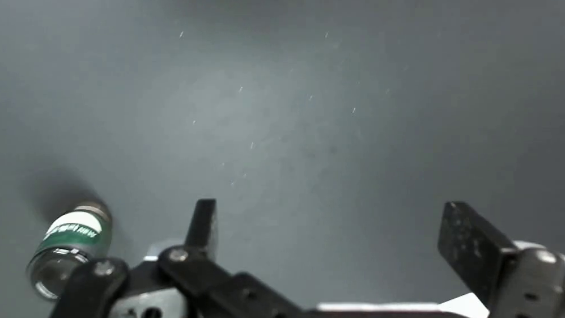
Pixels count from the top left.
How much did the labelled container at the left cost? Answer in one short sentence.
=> I can't tell its price from the photo.
the bottle at (73, 240) further from lens than the surface at (271, 82)
Reply YES or NO.
=> NO.
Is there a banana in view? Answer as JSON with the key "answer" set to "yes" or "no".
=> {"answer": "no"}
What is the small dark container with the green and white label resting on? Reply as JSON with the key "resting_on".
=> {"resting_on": "grey surface"}
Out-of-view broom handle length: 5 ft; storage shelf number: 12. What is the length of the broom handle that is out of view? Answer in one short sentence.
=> The broom handle is 5 ft long.
Guess how far the surface at (360, 217) is from the lens.
=> 0.555 m.
Which of these is closer to the viewer: the surface at (176, 265) or the surface at (80, 203)?
=> The surface at (176, 265).
